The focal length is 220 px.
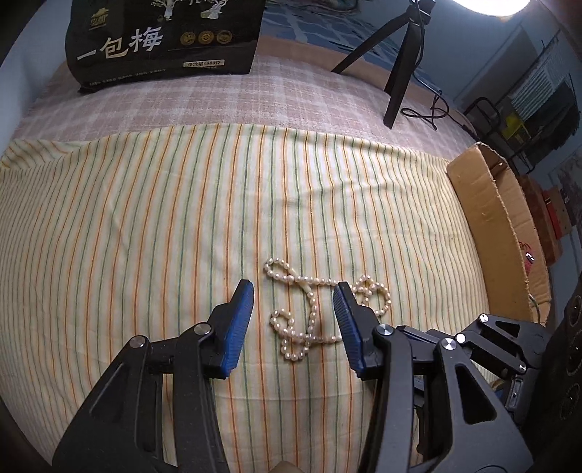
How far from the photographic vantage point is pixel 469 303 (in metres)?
0.169

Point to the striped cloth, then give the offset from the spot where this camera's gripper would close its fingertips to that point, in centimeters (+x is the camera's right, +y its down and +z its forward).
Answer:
(146, 237), offset (-8.9, -3.0, -1.4)

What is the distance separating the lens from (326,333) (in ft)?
0.416

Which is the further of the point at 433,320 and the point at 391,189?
the point at 391,189

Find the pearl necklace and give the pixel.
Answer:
[313, 313]

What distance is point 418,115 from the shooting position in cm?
29.4

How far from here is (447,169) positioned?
0.240 metres

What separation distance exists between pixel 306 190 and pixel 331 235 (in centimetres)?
3.8

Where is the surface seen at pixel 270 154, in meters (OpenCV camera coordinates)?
(-0.016, -0.059, 0.168)

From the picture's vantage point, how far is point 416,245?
0.176m

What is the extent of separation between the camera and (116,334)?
0.290ft

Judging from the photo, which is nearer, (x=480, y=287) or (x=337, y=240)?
(x=337, y=240)

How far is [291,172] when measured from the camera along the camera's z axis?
0.166m

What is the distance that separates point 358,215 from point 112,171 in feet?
0.632

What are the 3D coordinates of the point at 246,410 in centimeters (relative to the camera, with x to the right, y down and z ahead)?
(-2.6, 10.3, 9.5)

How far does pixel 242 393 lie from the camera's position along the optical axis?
0.099 metres

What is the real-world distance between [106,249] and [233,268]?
0.086m

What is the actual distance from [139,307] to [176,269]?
33mm

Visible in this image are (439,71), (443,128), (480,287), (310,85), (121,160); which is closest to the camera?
(121,160)
